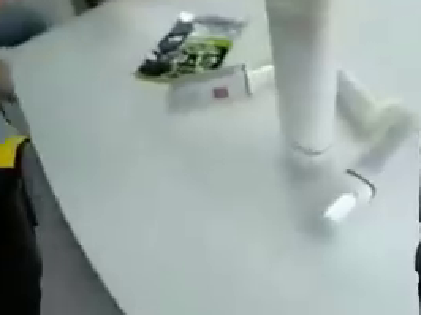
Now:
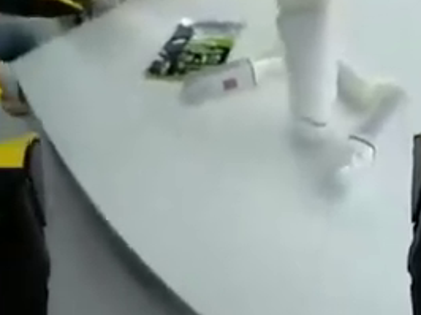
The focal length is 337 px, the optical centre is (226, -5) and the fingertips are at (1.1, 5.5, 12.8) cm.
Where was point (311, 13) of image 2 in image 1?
[304, 21]
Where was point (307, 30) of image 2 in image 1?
[301, 41]
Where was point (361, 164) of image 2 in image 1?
[358, 205]
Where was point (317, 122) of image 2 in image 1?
[310, 151]
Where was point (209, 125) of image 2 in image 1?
[195, 138]
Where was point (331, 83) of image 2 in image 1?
[329, 104]
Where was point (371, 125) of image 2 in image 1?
[373, 158]
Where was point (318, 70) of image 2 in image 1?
[314, 89]
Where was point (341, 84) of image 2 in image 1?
[341, 103]
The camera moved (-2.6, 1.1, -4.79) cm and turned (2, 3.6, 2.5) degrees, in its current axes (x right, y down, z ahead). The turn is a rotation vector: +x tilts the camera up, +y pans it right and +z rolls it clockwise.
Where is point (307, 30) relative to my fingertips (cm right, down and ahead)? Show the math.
In image 1: (301, 41)
Lens distortion: small
With the camera's turn undone = (301, 41) rotated by (-2, -3.6, -2.5) degrees = (282, 50)
Shift in x = 282 − 307 = -25 px
Pixels from centre = 282 − 226 = 56 px
Depth = (focal length × move right − pixels from centre × move ahead) / shift = (337 × (-2.6) − 56 × (-4.79)) / (-25) = (-876.2 − (-268.24)) / (-25) = -607.96 / (-25) = 24.3 cm
Right of the camera ≈ 6.0 cm
Down from the camera ≈ 2.7 cm
Offset = (right, down, depth) − fingertips = (6.0, 2.7, 24.3) − (1.1, 5.5, 12.8) = (4.9, -2.8, 11.5) cm
If I closed now, would that point be between the fingertips? no
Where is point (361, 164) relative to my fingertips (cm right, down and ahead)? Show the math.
In image 1: (358, 205)
Lens distortion: too large to triangulate
Depth ≈ 26.1 cm
Right of the camera ≈ 12.3 cm
Down from the camera ≈ 15.5 cm
Offset = (right, down, depth) − fingertips = (12.3, 15.5, 26.1) − (1.1, 5.5, 12.8) = (11.2, 10.0, 13.3) cm
If I closed now, would that point be between the fingertips? no
